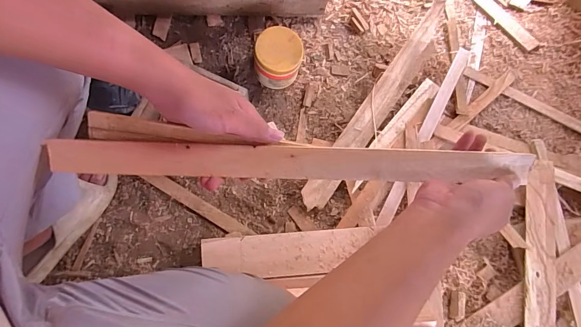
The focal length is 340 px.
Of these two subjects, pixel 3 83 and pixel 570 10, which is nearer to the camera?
pixel 3 83

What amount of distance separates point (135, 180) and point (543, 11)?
3.297ft

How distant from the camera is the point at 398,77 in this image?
756mm

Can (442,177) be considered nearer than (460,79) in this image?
Yes

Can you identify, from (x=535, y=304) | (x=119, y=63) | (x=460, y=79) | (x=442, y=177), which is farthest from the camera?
(x=460, y=79)

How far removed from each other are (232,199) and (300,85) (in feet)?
0.991

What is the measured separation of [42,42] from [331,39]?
24.82 inches

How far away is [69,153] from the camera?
0.389 meters

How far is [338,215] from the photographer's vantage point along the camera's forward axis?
2.350 ft

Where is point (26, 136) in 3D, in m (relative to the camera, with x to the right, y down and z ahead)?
(-0.288, -0.029, 0.371)

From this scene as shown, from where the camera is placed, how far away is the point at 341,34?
0.818 meters

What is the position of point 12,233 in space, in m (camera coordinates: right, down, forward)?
(-0.315, 0.079, 0.385)

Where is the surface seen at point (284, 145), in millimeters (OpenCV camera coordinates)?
(-7, -21, 400)

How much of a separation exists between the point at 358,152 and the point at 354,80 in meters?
0.439

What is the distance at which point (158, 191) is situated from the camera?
717 millimetres

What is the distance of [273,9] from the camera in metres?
0.779

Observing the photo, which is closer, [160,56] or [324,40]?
[160,56]

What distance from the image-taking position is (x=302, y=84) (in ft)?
2.578

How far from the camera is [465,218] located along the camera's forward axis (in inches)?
13.15

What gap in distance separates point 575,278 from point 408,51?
1.846 feet

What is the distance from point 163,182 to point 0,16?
468 millimetres

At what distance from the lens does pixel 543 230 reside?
68.2cm

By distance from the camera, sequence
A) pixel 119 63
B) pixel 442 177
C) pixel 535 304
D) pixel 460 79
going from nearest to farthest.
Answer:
pixel 119 63
pixel 442 177
pixel 535 304
pixel 460 79
